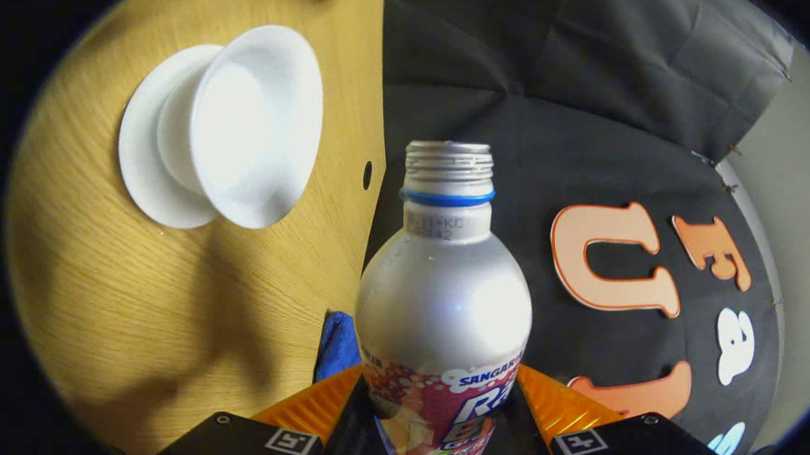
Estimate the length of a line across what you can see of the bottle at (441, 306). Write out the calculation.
Real size ~ 5.4 cm
Edges: (356, 319), (530, 294)
Size in the image = sqrt((530 - 356)**2 + (319 - 294)**2) = 176 px
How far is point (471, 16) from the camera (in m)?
0.59
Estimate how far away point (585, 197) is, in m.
0.62
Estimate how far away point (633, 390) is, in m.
0.38
